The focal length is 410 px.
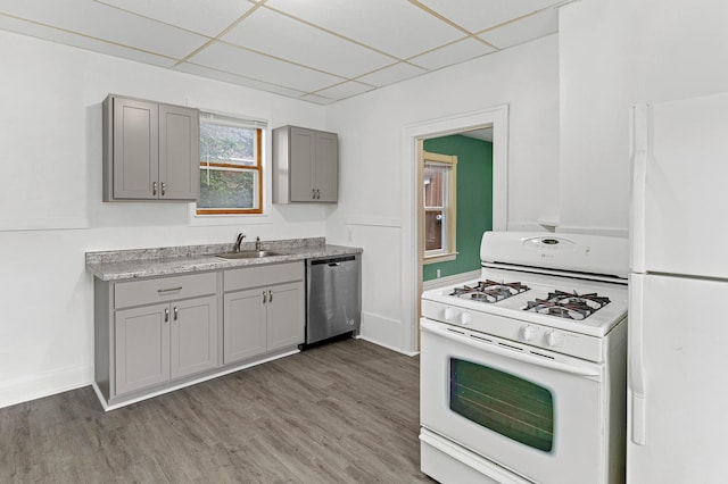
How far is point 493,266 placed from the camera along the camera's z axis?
2672 millimetres

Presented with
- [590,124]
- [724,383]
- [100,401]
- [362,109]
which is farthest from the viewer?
[362,109]

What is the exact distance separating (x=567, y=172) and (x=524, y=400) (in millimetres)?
1466

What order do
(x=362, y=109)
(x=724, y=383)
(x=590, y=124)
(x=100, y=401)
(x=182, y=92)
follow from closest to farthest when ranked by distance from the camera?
(x=724, y=383) → (x=590, y=124) → (x=100, y=401) → (x=182, y=92) → (x=362, y=109)

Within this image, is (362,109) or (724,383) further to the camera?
(362,109)

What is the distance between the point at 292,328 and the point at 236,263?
880mm

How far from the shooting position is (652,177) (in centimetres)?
144

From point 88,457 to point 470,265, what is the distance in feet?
17.7

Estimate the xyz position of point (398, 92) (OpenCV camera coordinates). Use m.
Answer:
(0.33, -1.44, 3.98)

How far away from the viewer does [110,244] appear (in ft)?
11.0

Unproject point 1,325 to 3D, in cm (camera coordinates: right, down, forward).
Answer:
(-257, 59, 294)

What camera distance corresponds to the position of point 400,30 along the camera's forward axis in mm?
2834

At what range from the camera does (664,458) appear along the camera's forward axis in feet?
4.79

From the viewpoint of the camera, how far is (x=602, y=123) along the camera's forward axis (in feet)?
7.89

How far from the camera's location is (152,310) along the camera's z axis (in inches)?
118

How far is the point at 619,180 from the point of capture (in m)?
2.34

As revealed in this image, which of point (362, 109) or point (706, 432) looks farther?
point (362, 109)

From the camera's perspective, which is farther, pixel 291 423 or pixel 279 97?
pixel 279 97

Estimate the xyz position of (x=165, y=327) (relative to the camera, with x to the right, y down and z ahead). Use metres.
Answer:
(-1.46, 0.63, 3.06)

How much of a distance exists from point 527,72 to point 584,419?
2430 mm

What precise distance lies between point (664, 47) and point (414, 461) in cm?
258

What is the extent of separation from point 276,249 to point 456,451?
9.49 ft

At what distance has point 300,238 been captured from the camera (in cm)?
462
